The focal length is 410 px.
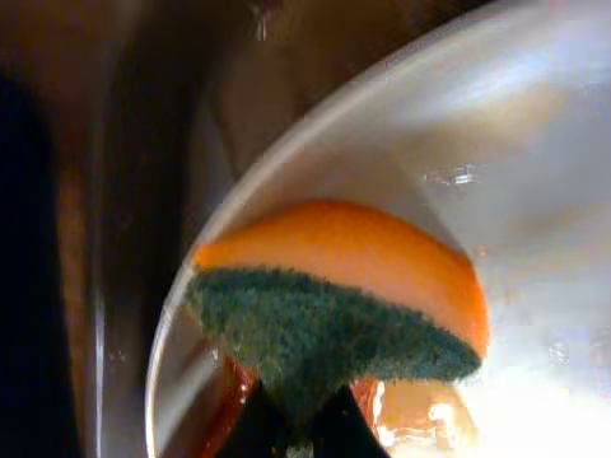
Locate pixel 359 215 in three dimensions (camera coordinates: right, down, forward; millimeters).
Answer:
(12, -3, 89)

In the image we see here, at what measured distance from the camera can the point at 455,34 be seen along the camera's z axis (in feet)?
0.238

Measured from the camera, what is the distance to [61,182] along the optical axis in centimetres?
9.5

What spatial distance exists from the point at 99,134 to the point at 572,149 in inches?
3.88

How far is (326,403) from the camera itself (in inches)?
2.92

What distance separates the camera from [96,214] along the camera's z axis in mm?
97

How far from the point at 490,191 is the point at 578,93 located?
0.93 inches

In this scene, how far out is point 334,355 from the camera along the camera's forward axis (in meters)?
0.079

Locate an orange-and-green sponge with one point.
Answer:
(341, 299)

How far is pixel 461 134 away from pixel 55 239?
9.7 cm

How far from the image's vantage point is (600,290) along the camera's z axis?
91 millimetres

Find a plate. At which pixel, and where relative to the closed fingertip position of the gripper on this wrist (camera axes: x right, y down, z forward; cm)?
[586, 191], offset (5.9, -4.2, -1.1)

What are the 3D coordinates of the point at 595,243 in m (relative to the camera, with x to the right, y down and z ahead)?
(0.062, 0.003, 0.088)

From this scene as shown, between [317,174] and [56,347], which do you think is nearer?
[317,174]

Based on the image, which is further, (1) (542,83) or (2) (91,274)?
(2) (91,274)

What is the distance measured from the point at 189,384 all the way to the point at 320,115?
0.072 metres

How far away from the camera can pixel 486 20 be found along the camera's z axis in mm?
70

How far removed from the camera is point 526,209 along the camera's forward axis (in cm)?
8.7
